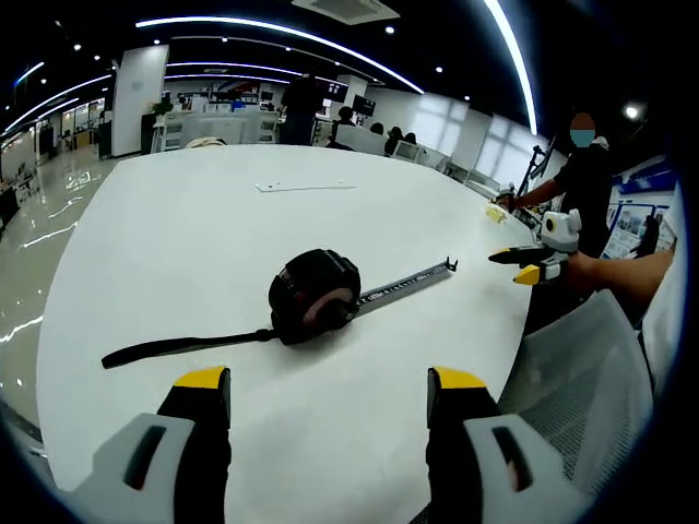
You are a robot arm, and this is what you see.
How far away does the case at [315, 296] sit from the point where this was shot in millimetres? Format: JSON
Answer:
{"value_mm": 180}
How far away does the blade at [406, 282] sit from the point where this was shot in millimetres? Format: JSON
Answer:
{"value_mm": 328}
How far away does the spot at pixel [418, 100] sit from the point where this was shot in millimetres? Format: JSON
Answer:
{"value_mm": 5146}
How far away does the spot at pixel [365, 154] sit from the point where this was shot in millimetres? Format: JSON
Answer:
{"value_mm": 1337}
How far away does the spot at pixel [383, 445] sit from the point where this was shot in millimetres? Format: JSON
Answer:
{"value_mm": 149}
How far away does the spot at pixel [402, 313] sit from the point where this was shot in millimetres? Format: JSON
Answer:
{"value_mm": 286}
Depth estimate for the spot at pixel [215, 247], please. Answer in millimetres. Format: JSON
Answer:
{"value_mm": 295}
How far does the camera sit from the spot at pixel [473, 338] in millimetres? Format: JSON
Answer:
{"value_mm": 276}
